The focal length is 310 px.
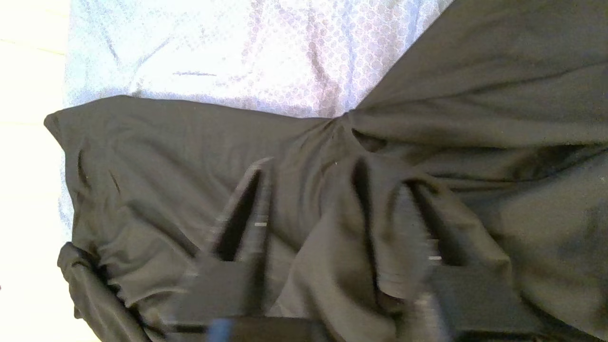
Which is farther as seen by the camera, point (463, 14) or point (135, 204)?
point (135, 204)

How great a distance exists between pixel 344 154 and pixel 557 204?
13.2cm

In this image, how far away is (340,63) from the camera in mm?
252

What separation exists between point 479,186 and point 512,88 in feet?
0.193

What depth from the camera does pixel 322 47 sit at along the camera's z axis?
0.261 m

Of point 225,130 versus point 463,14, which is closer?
point 463,14

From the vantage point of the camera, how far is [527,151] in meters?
0.169

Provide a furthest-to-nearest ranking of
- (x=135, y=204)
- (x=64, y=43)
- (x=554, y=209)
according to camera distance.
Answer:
(x=64, y=43) > (x=135, y=204) > (x=554, y=209)

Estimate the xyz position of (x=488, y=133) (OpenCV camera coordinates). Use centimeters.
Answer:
(10.4, -2.3, 17.2)

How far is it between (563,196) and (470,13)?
0.125m

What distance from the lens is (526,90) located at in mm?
165

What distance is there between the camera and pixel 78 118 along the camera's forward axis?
16.31 inches

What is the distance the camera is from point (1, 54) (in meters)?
0.443

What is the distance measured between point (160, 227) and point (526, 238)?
34.1 cm

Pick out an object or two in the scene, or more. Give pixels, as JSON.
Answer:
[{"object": "garment", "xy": [332, 247]}]

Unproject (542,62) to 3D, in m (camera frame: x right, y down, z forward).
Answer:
(0.132, -0.062, 0.166)

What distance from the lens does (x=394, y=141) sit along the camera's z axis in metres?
0.210

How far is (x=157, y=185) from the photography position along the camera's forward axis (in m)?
0.345
